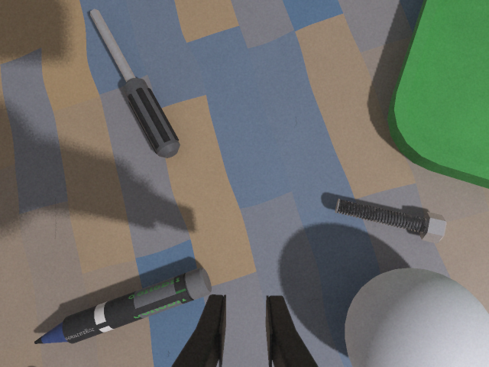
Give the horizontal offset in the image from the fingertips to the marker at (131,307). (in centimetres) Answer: left by 6 centimetres
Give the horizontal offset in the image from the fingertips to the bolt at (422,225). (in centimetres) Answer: right by 9 centimetres
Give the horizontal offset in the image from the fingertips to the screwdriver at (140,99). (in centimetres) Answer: left by 6 centimetres
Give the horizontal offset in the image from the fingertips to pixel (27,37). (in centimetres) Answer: left by 14 centimetres
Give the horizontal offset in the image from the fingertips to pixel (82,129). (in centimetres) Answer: left by 10 centimetres
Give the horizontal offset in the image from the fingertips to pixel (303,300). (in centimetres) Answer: right by 3 centimetres
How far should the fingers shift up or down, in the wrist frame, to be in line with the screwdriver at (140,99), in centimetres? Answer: up by 8 centimetres
